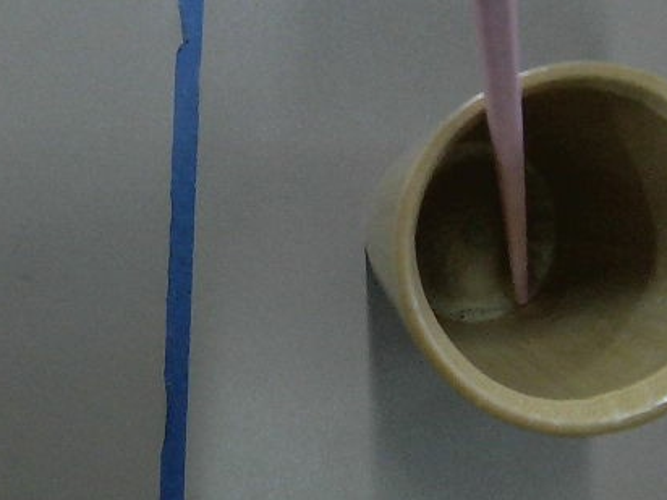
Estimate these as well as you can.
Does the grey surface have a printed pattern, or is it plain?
It's plain.
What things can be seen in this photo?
A tan cup, a thin pink pointed object and a strip of blue tape on a grey surface.
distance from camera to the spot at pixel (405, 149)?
11.5 in.
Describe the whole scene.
A round tan container sits on a plain grey surface at the right, seen from above and partly cut off by the edge of the photo. A slim pink object comes in from the top and tapers to a point inside the container's opening. On the left, a strip of blue tape runs from top to bottom.
